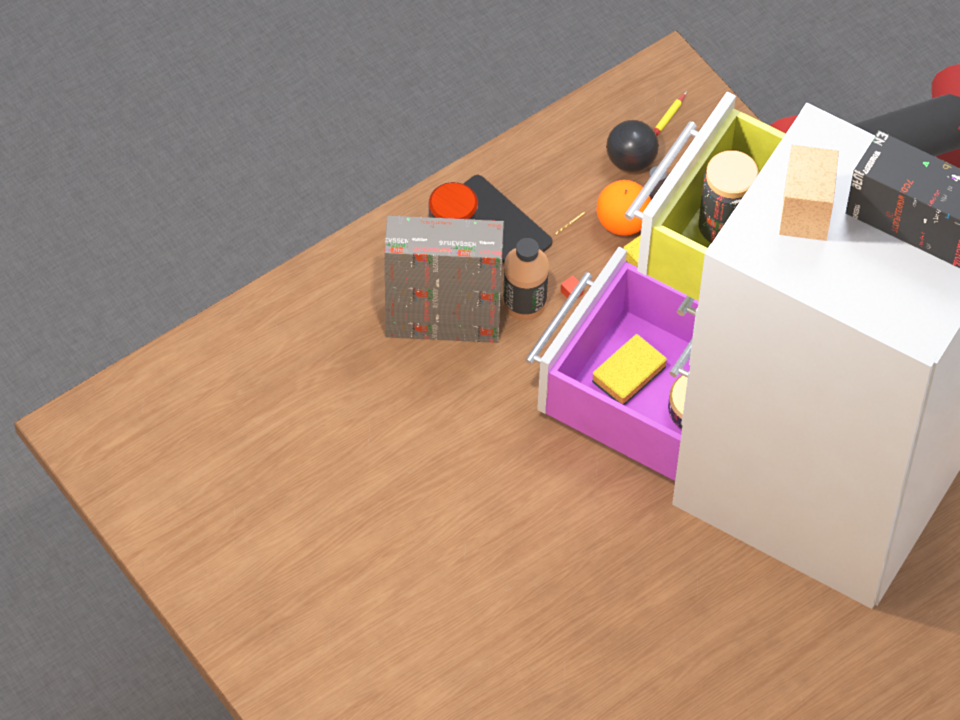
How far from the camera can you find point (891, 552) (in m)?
4.454

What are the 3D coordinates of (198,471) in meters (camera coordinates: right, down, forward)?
(-0.370, 0.147, 4.655)

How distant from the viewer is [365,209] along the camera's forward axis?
5.964 metres

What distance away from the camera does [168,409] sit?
4.703 metres

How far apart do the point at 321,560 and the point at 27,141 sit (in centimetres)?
166.8

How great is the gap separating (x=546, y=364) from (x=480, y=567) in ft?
0.908

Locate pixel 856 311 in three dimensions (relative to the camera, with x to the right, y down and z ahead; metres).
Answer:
(0.435, -0.056, 4.086)

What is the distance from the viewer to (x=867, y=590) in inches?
178.51

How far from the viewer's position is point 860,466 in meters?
4.305

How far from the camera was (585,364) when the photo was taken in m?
4.727

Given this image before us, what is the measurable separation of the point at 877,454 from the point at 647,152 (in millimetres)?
763

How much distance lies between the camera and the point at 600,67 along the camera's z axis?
20.098 feet

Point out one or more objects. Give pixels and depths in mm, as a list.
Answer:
- pen (669,114): 4954 mm
- bottle (525,280): 4702 mm

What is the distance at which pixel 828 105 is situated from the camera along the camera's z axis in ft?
19.987

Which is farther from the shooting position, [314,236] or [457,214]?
[314,236]

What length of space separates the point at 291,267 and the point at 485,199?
28.6 cm

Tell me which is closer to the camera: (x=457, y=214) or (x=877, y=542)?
(x=877, y=542)

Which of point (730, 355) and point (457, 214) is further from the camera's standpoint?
point (457, 214)
